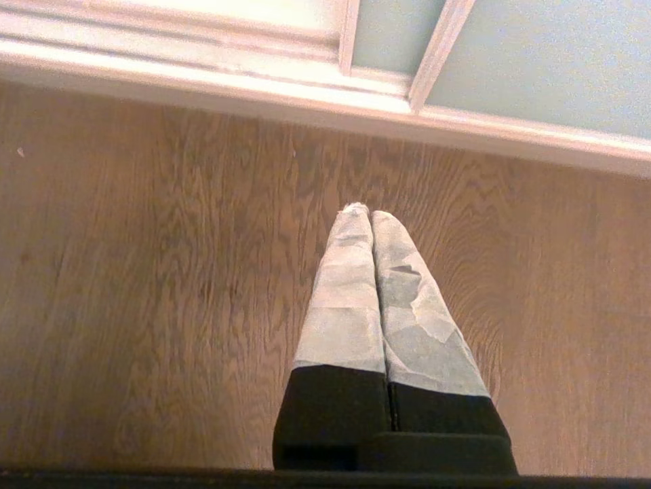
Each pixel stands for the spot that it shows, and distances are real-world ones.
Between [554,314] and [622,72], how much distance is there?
1.097ft

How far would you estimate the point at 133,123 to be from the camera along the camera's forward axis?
0.650 meters

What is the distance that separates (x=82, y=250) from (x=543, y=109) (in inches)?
25.53

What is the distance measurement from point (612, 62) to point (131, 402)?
2.299 ft

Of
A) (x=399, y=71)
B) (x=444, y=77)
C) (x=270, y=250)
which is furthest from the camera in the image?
(x=270, y=250)

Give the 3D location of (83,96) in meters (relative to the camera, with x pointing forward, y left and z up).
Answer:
(0.654, 0.364, 0.223)

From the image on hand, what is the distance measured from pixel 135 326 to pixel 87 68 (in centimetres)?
36.3

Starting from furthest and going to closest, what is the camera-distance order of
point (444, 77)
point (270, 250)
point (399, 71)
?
point (270, 250) > point (399, 71) > point (444, 77)

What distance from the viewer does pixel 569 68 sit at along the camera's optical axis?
1.538ft

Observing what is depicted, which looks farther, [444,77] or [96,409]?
[96,409]

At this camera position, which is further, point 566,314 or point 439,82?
point 566,314

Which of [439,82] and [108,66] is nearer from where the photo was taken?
[439,82]

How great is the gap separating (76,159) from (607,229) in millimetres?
799

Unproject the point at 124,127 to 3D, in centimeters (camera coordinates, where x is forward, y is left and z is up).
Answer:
(64.9, 30.0, 17.4)

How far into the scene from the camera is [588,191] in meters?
0.665

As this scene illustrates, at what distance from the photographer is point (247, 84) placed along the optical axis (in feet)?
1.961

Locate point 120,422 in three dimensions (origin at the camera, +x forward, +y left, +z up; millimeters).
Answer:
(580, 275, -237)

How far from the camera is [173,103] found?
65.2cm

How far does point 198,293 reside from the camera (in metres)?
0.613

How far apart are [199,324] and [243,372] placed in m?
0.091

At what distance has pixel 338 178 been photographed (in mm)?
650

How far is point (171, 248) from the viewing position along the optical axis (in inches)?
24.48

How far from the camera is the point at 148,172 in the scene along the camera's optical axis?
25.15 inches
